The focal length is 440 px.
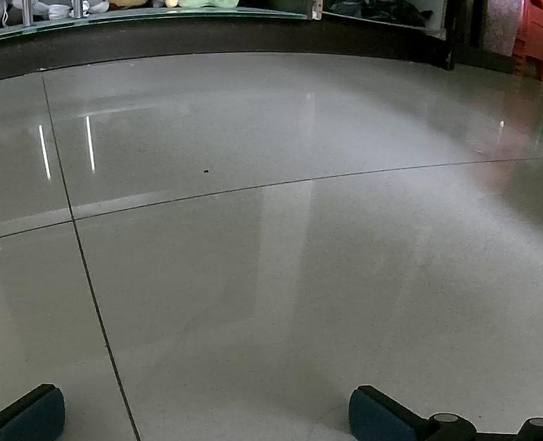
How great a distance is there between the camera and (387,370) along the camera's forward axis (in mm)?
185

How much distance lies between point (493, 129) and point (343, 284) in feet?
1.57

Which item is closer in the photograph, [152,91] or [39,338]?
[39,338]

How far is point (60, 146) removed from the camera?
1.255ft

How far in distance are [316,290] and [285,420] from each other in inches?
3.32

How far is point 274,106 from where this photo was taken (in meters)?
0.52

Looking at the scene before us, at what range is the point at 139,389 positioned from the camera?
162 mm

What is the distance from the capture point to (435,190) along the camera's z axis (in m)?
0.36

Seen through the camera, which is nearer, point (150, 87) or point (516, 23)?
point (150, 87)

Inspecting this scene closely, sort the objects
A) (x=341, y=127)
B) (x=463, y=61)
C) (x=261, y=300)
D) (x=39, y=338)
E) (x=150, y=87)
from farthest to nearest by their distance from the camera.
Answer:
1. (x=463, y=61)
2. (x=150, y=87)
3. (x=341, y=127)
4. (x=261, y=300)
5. (x=39, y=338)

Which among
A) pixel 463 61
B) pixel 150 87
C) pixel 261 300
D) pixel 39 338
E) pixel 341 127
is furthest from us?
pixel 463 61

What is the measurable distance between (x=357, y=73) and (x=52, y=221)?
63.4cm

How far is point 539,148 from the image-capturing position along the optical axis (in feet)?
1.80

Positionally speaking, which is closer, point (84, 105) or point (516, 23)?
point (84, 105)

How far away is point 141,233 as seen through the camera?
0.861 ft

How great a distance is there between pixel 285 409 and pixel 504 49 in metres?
1.89

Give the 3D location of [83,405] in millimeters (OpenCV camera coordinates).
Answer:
(-72, 71, 151)

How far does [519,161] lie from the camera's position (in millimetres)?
478

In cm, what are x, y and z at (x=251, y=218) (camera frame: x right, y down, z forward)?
(-1.3, -0.1, 28.8)

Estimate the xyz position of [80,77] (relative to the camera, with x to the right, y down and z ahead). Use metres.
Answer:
(-0.288, -0.233, 0.631)

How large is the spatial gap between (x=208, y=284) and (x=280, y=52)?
2.440 ft

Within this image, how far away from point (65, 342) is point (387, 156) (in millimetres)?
329

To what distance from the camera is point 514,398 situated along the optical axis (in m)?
0.17
